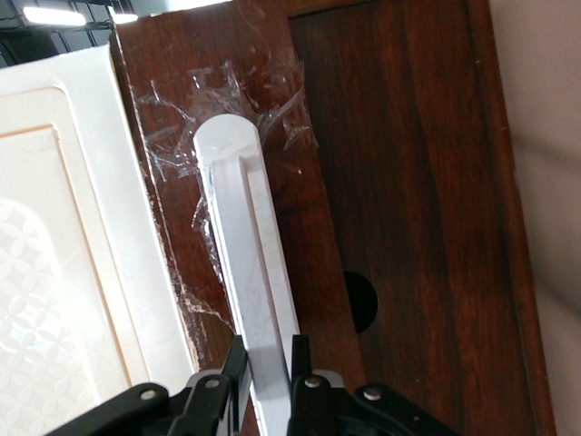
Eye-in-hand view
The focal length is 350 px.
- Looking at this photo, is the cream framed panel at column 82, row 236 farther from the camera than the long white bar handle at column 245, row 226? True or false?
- True
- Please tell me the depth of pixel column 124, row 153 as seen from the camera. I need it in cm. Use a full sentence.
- Along the camera's viewing axis, pixel column 124, row 153 is 19.3 cm out.
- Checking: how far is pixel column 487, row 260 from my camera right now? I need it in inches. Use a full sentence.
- In camera coordinates, pixel column 487, row 260 has a depth of 8.2 in.
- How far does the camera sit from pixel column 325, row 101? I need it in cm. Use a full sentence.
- Along the camera's viewing axis, pixel column 325, row 101 is 19.5 cm out.
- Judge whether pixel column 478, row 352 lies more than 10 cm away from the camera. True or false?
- True
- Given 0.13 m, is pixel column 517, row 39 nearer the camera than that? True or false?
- False
